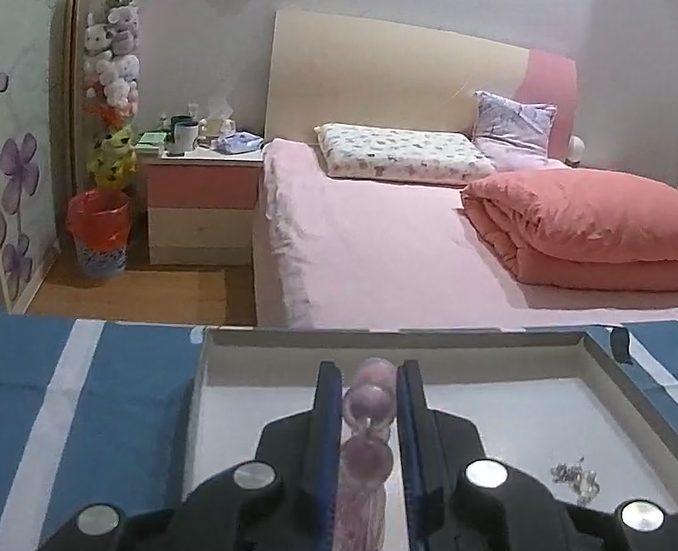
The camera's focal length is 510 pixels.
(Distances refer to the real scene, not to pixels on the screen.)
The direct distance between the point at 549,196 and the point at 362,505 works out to 128.2 cm.
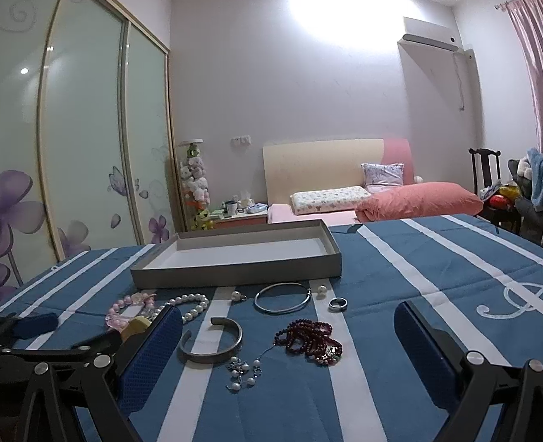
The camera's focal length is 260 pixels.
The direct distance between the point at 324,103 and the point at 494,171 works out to 197.8 cm.
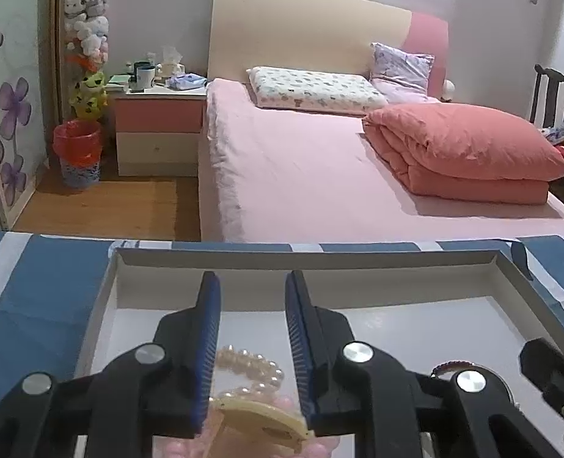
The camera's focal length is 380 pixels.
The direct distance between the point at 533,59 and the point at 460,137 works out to 215.1 cm.
